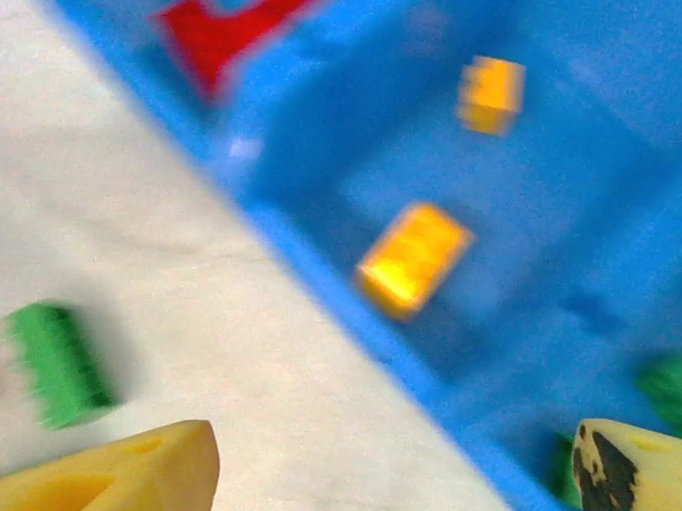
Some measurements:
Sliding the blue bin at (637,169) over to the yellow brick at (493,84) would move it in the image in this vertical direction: up.
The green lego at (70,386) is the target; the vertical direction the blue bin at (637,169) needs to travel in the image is down.
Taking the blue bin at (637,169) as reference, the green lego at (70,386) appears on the left side in the photo.
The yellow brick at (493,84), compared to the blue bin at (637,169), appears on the left side in the image.
